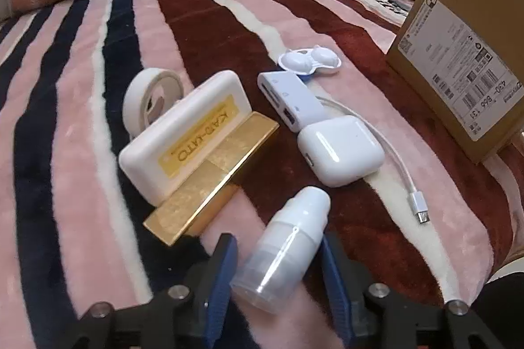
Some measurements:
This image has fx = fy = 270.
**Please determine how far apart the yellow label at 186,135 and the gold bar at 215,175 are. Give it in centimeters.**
2.5 cm

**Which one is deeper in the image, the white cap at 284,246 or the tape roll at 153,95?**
the tape roll

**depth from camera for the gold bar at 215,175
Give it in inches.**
5.1 in

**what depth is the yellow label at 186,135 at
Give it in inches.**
5.1 in

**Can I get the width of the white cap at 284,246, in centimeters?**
2.4 cm

